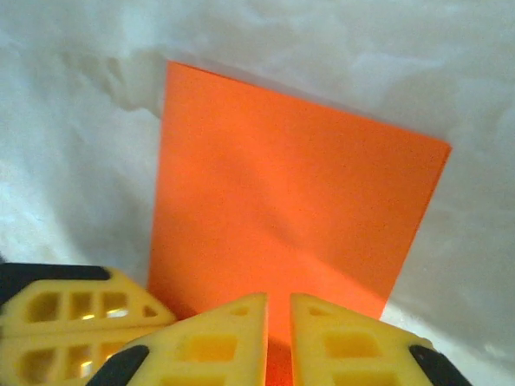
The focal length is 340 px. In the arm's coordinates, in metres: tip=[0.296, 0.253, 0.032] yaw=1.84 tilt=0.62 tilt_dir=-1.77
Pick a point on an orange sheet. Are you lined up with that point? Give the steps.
Orange sheet: at (288, 194)
Spot straight below the gripper: (315, 279)
Gap right in the image: about -0.010 m
Gap up in the image: about 0.027 m
Image right, in the arm's axes = (cos(yaw), sin(yaw)) = (cos(1.84), sin(1.84)) = (-0.266, 0.964)
Image up, in the arm's axes = (-sin(yaw), cos(yaw)) = (-0.964, -0.266)
Move = gap right * image right + gap up * image up = -0.010 * (-0.266, 0.964) + 0.027 * (-0.964, -0.266) = (-0.023, -0.017) m
Target = tip + move = (0.296, 0.253) + (-0.023, -0.017) = (0.273, 0.236) m
Length of the move = sqrt((-0.023)^2 + (-0.017)^2) = 0.029 m
Lined up (within 0.02 m)? 0.029 >= 0.02, so no
